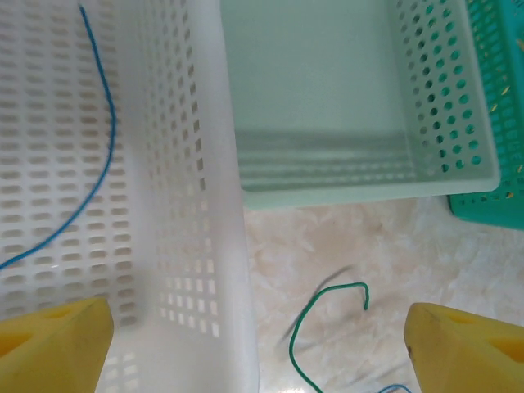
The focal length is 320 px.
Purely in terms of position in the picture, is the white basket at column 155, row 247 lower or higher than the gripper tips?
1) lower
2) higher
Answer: 2
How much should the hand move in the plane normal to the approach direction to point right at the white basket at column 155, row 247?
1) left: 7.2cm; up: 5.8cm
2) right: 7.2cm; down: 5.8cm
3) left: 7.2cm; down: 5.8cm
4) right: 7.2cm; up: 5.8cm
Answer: 3
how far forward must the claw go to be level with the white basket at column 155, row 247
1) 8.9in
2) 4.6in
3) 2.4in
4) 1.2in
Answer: 2
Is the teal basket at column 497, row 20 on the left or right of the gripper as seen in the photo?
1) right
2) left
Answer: 1
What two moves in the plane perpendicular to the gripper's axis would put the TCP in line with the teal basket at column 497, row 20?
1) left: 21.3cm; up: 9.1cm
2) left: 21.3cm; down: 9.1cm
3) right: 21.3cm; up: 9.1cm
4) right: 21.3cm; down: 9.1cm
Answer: 3
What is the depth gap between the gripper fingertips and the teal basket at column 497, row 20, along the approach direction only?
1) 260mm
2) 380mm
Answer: 1
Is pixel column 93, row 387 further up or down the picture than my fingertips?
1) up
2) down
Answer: 2
